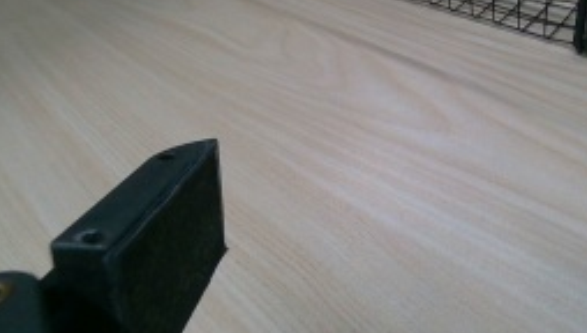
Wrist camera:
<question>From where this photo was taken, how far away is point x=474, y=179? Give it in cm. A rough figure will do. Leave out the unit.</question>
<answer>17</answer>
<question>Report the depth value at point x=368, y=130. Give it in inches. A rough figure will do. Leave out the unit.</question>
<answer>8</answer>
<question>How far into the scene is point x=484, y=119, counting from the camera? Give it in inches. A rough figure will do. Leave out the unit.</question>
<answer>8</answer>
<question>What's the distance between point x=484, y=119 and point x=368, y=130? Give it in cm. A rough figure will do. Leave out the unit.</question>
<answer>5</answer>
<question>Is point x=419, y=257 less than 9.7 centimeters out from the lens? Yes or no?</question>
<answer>no</answer>
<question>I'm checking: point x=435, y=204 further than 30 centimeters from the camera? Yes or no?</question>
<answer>no</answer>
